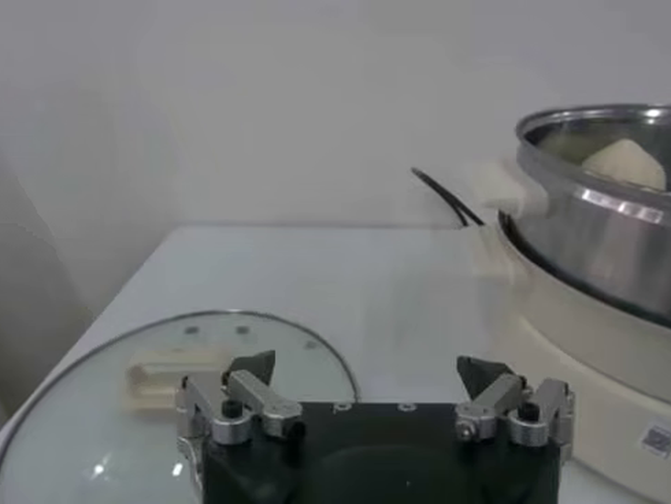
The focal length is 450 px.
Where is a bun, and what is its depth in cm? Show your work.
Pixel: (629, 163)
Endpoints: (596, 153), (662, 170)
Span in the image = √((662 − 596)² + (170 − 153)²) = 68 px
Actual span ≈ 5.7 cm
Depth = focal length × actual span ÷ span in the image = 450 × 5.7 ÷ 68 = 37.7 cm
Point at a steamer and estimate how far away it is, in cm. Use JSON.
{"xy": [670, 245], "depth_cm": 23.6}
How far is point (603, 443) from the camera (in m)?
0.31
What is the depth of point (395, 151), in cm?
66.0
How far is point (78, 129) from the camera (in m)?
0.65
